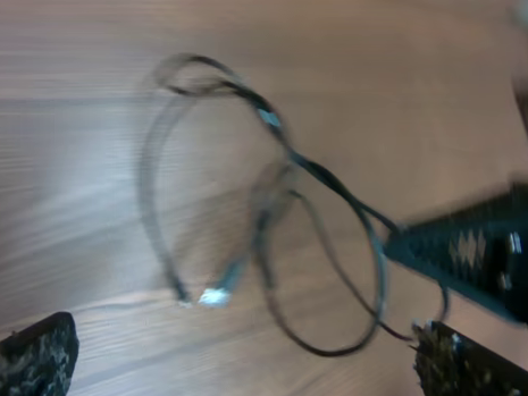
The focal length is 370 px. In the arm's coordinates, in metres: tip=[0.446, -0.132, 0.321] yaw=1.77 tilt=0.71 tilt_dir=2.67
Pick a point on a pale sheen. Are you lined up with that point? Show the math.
Pale sheen: pixel (36, 149)
Spot straight below the gripper: (100, 258)
Offset right in the image ≈ -0.064 m
Offset up in the image ≈ 0.108 m
Image right, in the arm's axes = (cos(yaw), sin(yaw)) = (cos(1.77), sin(1.77)) = (-0.198, 0.980)
Image up, in the arm's axes = (-sin(yaw), cos(yaw)) = (-0.980, -0.198)
Move = offset right × image right + offset up × image up = -0.064 × (-0.198, 0.980) + 0.108 × (-0.980, -0.198) = (-0.093, -0.084) m
New position = tip + move = (0.446, -0.132) + (-0.093, -0.084) = (0.353, -0.216) m
Distance to move = √((-0.093)² + (-0.084)²) = 0.125 m
Lined up (within 0.02 m)? 0.125 ≥ 0.02, so no
